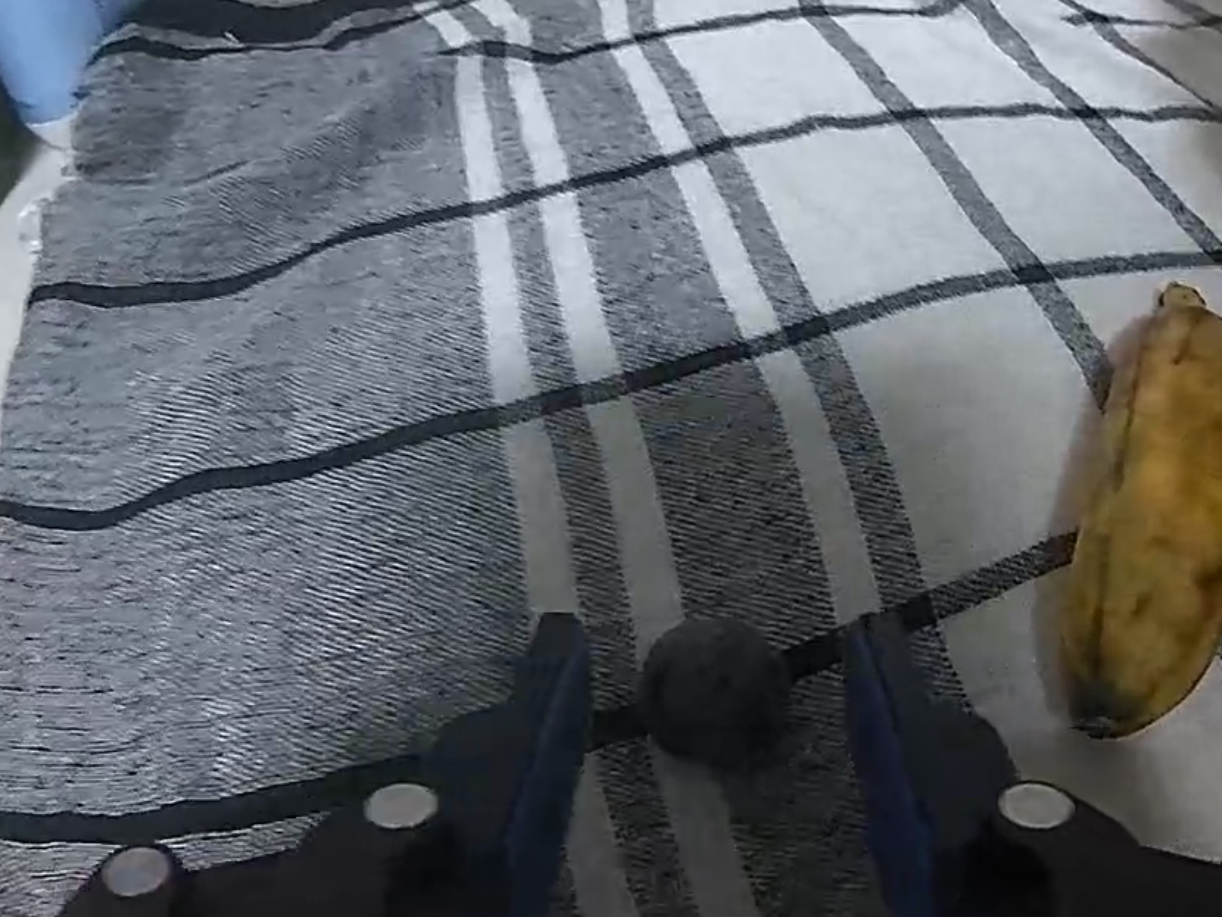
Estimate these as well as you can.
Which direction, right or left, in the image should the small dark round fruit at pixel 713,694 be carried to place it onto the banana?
right
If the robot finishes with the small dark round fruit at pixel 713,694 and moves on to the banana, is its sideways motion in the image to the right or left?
right
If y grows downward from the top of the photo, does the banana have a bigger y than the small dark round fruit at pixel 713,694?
no
